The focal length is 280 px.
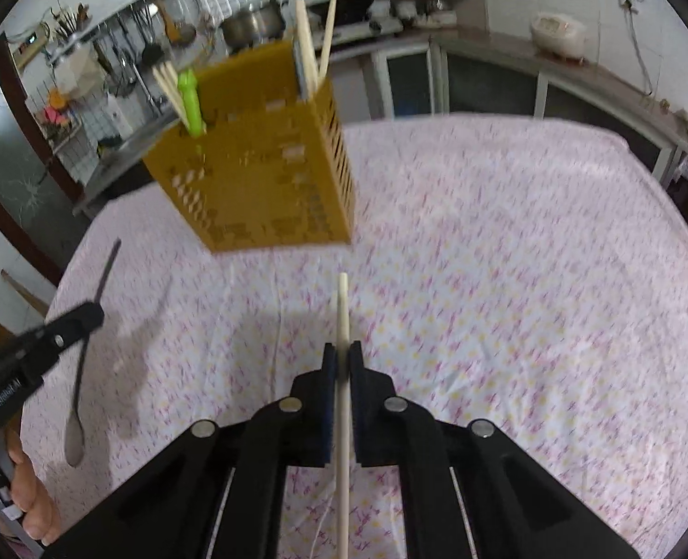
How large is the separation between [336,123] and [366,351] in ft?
0.577

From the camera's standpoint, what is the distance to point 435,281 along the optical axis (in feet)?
0.673

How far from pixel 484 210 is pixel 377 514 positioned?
255mm

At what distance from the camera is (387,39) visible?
0.814 m

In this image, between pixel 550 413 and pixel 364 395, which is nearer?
pixel 364 395

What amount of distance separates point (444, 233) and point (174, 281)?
269 mm

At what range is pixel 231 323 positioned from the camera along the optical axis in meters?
0.220

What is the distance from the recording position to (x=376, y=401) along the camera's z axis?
0.083m

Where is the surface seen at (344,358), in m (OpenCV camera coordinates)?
(0.000, 0.037, 0.129)

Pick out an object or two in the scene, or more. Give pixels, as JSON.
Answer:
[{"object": "chopstick", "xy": [343, 388]}]

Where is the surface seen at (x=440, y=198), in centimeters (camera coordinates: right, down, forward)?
(9.2, -7.6, 25.2)

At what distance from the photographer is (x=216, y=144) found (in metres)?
0.167

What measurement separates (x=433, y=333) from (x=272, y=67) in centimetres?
24.2

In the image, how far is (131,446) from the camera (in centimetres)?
16.5

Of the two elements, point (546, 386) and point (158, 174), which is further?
point (158, 174)

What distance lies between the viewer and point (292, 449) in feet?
0.216

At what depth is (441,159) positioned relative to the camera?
11.18 inches

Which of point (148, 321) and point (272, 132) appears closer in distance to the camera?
point (272, 132)
